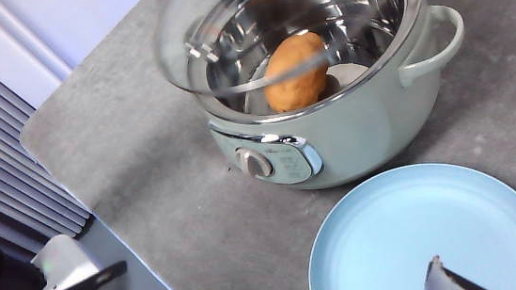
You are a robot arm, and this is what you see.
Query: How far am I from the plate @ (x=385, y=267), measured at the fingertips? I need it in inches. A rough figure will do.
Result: approximately 11 inches
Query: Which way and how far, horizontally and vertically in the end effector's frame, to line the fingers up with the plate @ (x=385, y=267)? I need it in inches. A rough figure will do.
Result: 4 inches right / 5 inches down
